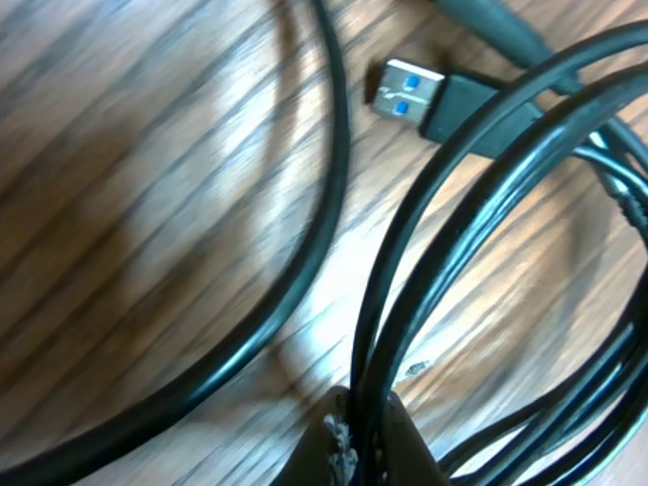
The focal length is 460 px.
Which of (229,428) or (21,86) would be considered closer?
(21,86)

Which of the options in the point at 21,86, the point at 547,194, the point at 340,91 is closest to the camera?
the point at 21,86

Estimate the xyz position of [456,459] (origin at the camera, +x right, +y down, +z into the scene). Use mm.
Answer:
(43, 70, 143)

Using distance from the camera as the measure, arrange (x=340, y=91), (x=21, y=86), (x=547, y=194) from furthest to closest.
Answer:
(x=547, y=194) → (x=340, y=91) → (x=21, y=86)

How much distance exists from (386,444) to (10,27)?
0.08m

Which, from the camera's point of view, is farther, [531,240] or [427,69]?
[531,240]

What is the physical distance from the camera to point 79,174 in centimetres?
8.2

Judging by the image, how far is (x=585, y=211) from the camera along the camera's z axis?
0.479 ft

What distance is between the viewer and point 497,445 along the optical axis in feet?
0.50

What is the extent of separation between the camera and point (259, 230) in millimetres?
99

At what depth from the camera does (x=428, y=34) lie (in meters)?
0.10

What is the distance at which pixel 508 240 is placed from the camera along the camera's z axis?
5.25 inches

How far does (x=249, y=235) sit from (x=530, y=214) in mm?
86

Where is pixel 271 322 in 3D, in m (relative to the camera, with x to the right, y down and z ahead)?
(-0.011, 0.018, 0.105)

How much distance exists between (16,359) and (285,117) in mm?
66

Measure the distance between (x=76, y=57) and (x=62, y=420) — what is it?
0.07 meters

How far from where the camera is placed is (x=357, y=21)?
0.10 meters

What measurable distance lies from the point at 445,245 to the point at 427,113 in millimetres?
42

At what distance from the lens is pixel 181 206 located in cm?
9.1

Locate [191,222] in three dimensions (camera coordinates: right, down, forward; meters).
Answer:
(-0.026, -0.004, 0.093)

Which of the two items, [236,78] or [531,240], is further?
[531,240]

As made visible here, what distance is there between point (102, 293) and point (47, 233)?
1.4 centimetres

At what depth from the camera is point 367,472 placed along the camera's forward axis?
0.08 meters
